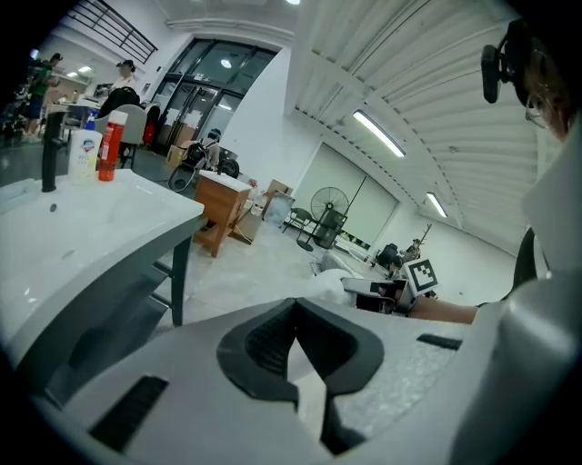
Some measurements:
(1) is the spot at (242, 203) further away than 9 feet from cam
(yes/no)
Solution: no
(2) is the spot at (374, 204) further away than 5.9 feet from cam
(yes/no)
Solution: yes
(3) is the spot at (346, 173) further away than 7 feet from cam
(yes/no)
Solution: yes
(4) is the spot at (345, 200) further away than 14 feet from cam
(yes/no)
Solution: no
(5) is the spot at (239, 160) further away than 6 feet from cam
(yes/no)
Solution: yes
